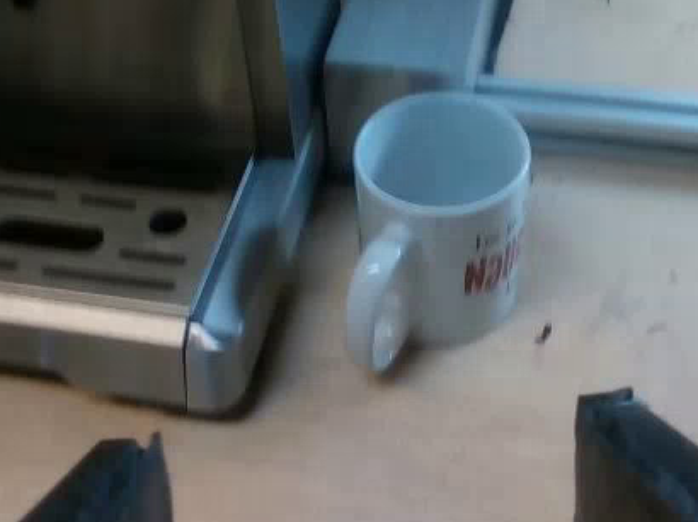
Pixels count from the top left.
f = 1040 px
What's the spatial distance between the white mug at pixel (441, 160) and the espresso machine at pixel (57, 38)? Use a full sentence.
The real-world distance between the white mug at pixel (441, 160) and the espresso machine at pixel (57, 38) is approximately 201 mm.
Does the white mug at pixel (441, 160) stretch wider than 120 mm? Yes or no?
no
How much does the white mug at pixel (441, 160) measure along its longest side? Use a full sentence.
The longest visible dimension of the white mug at pixel (441, 160) is 124 mm.
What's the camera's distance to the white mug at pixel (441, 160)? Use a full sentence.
In camera coordinates, the white mug at pixel (441, 160) has a depth of 521 mm.
